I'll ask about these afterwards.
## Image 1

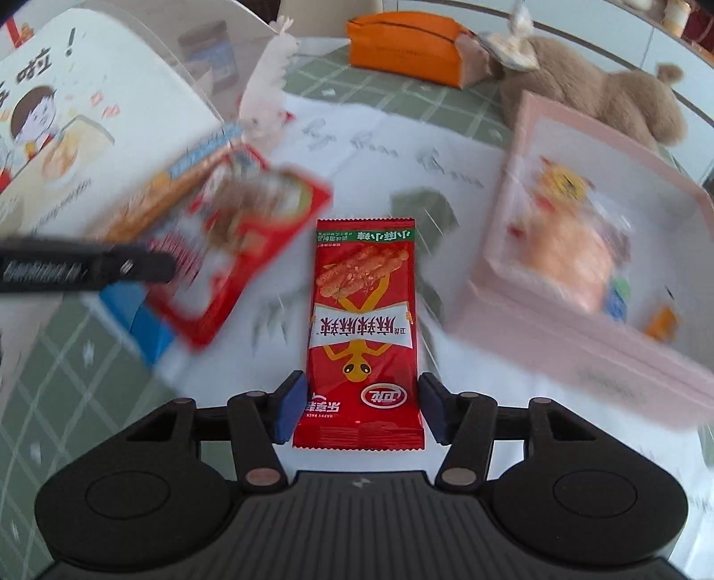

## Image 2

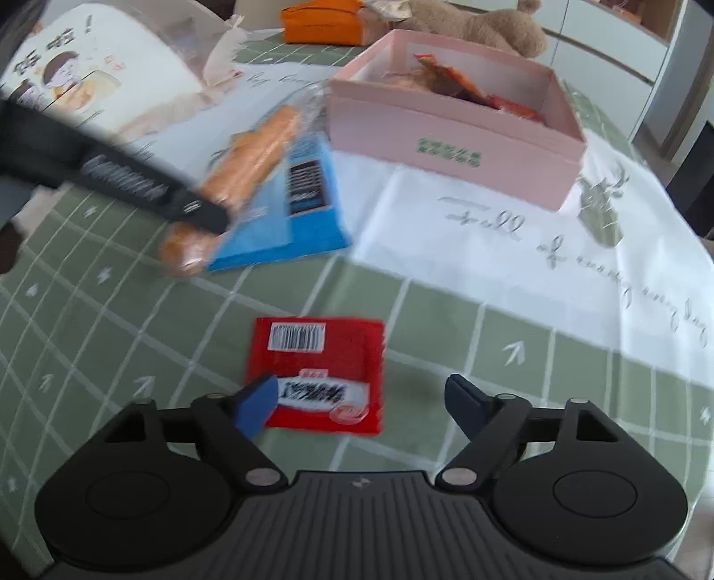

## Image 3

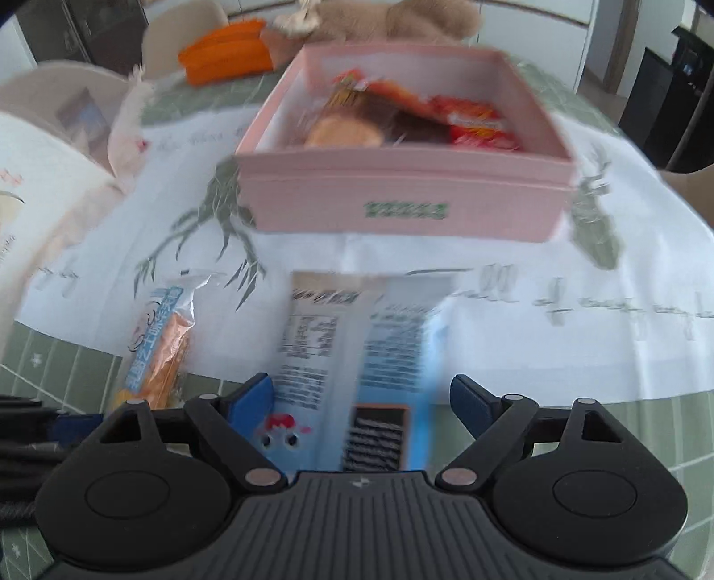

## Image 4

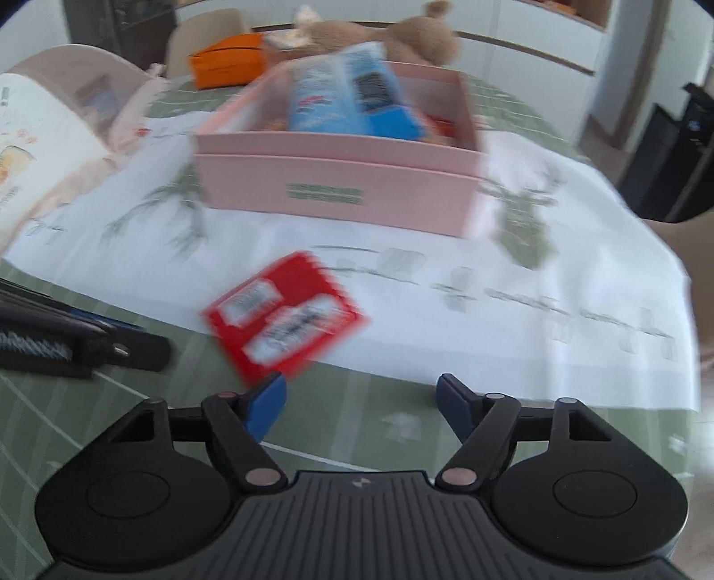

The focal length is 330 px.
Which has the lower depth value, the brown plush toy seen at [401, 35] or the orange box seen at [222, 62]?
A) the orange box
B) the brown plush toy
B) the brown plush toy
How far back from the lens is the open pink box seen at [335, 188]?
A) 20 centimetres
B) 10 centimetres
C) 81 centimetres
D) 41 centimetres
A) 20 centimetres
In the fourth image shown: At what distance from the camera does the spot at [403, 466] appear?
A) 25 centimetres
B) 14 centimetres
B) 14 centimetres
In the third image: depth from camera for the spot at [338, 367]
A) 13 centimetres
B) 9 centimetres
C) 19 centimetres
A) 13 centimetres
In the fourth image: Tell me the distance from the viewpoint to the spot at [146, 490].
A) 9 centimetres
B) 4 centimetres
B) 4 centimetres
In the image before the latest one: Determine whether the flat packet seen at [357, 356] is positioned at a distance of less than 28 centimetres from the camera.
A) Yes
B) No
A) Yes
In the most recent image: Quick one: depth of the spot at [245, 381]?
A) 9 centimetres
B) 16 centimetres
B) 16 centimetres
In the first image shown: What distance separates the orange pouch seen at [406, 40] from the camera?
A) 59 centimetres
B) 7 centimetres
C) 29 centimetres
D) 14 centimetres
C) 29 centimetres
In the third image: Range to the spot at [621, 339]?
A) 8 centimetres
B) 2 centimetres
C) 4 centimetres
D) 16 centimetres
D) 16 centimetres
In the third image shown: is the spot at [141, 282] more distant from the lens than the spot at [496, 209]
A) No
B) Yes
B) Yes
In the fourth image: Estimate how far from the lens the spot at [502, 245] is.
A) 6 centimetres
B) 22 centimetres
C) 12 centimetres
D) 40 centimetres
B) 22 centimetres
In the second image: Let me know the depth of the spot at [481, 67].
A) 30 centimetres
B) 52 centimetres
A) 30 centimetres
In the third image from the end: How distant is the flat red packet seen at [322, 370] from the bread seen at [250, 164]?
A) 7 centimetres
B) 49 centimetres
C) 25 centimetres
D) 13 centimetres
D) 13 centimetres
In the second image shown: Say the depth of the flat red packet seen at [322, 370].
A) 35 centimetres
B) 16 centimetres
B) 16 centimetres
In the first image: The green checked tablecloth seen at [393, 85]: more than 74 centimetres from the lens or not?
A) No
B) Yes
A) No
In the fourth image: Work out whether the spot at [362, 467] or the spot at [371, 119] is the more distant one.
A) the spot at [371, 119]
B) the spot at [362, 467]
A) the spot at [371, 119]
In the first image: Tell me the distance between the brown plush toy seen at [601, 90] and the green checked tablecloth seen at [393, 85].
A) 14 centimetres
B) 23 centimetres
B) 23 centimetres
